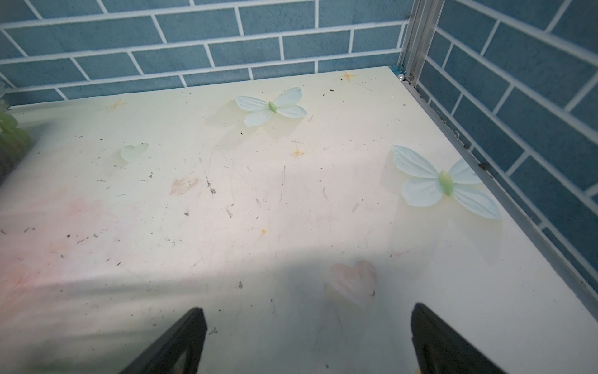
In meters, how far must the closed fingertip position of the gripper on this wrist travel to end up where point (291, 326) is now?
0.06

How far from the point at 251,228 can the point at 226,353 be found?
0.09 meters

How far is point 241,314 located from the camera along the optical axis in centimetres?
15.2

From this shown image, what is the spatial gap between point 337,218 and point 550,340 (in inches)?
6.17

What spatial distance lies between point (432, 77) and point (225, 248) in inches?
16.17

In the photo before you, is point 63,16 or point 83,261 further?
point 63,16

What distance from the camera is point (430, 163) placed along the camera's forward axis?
23.5cm

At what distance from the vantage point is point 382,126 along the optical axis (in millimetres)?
278

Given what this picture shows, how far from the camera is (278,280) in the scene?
16.5 cm

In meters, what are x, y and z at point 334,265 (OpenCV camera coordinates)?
(0.027, 0.054, 0.170)

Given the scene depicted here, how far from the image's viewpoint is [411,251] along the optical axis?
17.5 cm

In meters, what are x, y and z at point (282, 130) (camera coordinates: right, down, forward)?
(-0.025, -0.079, 0.281)

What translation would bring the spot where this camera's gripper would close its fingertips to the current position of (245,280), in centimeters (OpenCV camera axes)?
(-4.5, 1.3, 7.0)

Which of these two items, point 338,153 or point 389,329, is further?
point 338,153

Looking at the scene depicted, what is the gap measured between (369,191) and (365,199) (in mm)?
11

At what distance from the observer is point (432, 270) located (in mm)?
165

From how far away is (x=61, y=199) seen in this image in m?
0.23

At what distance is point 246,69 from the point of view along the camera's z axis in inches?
14.59

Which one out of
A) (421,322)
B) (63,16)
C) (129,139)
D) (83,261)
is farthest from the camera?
(63,16)

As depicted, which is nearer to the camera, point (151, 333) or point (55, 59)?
point (151, 333)

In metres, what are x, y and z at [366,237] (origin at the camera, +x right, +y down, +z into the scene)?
(0.056, 0.035, 0.184)

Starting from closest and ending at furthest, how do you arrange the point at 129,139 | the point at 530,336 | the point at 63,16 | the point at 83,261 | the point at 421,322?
the point at 421,322
the point at 530,336
the point at 83,261
the point at 129,139
the point at 63,16

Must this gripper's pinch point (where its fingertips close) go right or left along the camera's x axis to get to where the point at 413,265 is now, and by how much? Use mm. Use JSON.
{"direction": "right", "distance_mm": 88}

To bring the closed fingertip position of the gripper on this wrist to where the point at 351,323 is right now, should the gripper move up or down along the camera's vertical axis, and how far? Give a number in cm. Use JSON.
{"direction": "down", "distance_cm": 3.3}

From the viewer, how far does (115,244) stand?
0.19 meters

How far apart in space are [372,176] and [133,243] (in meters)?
0.24

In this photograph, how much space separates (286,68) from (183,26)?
6.55 inches
